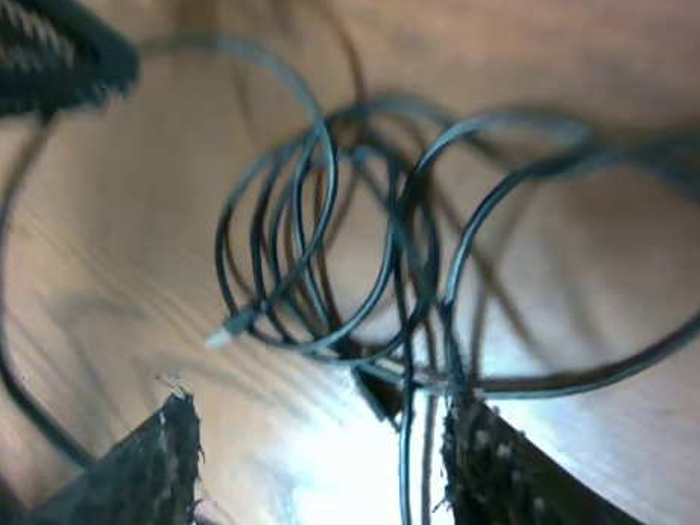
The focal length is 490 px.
How far would I have to move to get from the surface at column 614, row 357 to the surface at column 260, row 421 in a straight line? [inches] Tell me briefly. roughly 6.5 inches
Depth to the surface at column 143, row 301, please. [inches] Tell me briefly. Around 11.6 inches.
Give the depth of the surface at column 665, row 395 relative to the camera. [inches] Tell me briefly. Looks like 6.9 inches.
From the camera's viewpoint, is the surface at column 674, row 149 closer in than the surface at column 328, row 455? Answer yes or no. yes
Range to the surface at column 614, row 357? [inches] Tell me briefly. About 7.2 inches.
what is the distance from camera to the surface at column 172, row 18 minus the distance to the surface at column 260, row 421
[inches] Tell me briefly. Looks like 1.5 inches.
I'd like to know the distance between the surface at column 328, row 455 and the surface at column 143, row 301. [inches] Tell me briefly. Somewhere around 5.9 inches.
